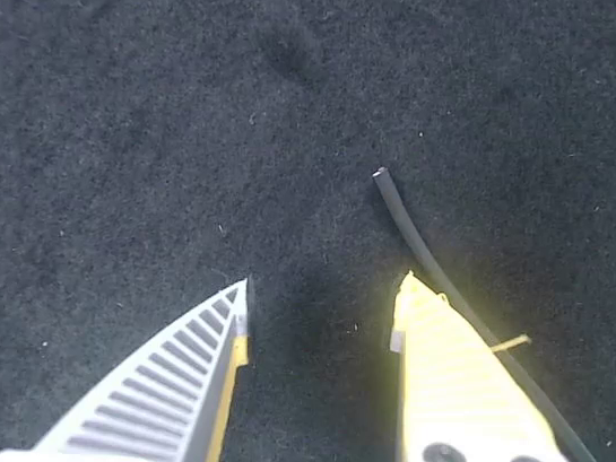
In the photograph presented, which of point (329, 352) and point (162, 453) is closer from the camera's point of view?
point (162, 453)

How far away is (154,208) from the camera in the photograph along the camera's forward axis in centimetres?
14.4

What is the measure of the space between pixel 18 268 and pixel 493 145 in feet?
0.459

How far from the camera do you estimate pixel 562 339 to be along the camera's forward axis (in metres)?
0.160

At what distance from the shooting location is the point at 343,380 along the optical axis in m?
0.152

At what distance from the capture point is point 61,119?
0.140 meters

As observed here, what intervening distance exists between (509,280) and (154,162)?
0.110m

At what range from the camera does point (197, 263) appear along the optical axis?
145mm

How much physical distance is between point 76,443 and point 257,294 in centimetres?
7.4

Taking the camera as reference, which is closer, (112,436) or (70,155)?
(112,436)

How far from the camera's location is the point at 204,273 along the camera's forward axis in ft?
0.478

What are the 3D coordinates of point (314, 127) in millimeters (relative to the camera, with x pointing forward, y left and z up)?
(148, -2, 30)

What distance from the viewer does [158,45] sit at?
14.3cm

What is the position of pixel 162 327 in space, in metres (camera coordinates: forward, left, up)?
(0.145, 0.041, -0.027)

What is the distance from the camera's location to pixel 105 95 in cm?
14.1

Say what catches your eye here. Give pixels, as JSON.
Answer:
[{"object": "cable", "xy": [410, 241]}]

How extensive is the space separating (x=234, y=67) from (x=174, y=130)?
0.025 m
